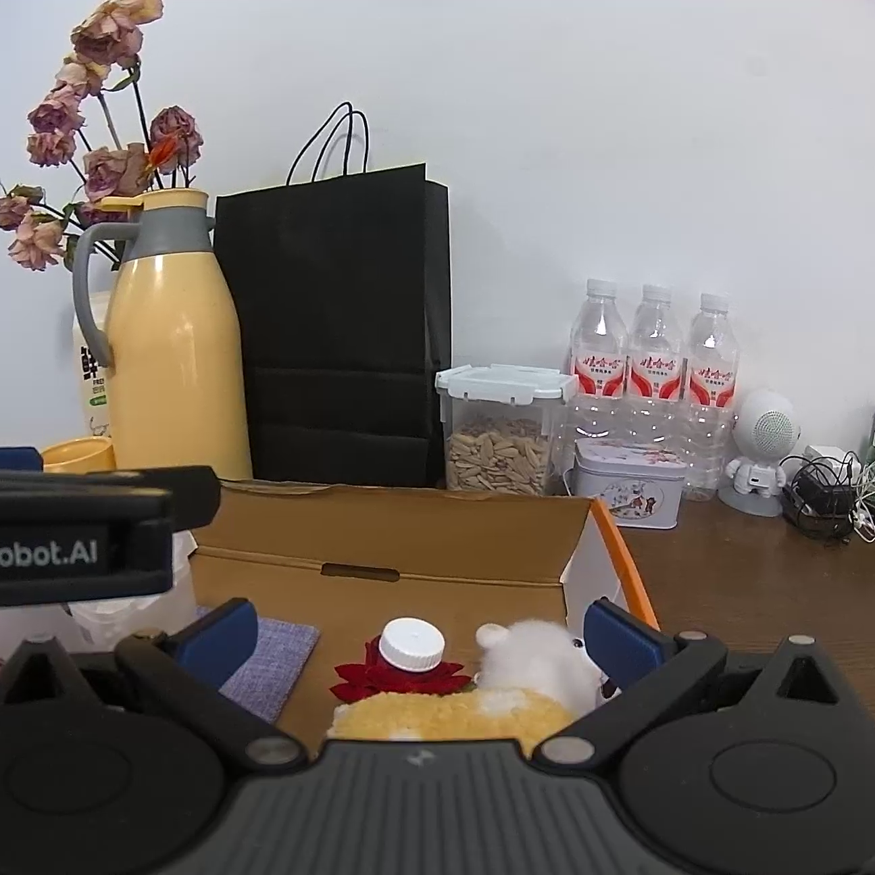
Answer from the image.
* **true width of the smaller white cap at pixel <412, 644>:** 2.9 centimetres
